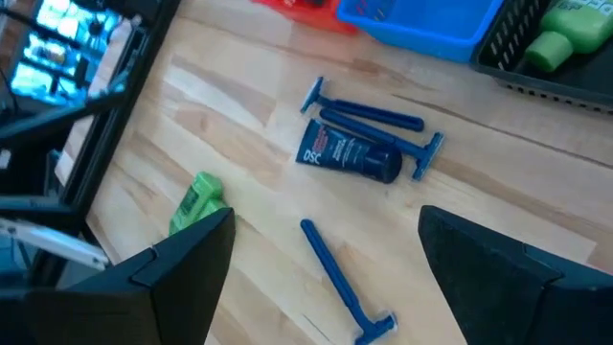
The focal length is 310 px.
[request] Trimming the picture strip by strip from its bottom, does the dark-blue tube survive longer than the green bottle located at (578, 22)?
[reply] no
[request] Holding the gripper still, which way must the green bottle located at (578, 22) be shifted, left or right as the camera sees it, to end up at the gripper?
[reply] left
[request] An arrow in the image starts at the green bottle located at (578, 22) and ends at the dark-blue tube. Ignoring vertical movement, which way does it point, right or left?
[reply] left
